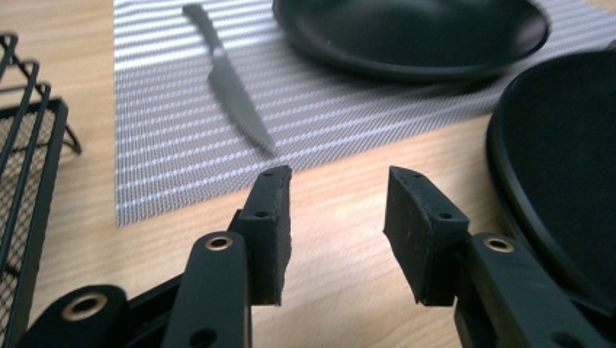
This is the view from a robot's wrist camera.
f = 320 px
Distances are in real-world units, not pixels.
the spot at (153,179) → the spot at (119,54) length	15cm.
the spot at (130,61) → the spot at (337,164) length	19cm.
the spot at (224,195) → the spot at (583,93) length	20cm.
additional distance the spot at (247,38) beyond the spot at (337,164)	10cm.
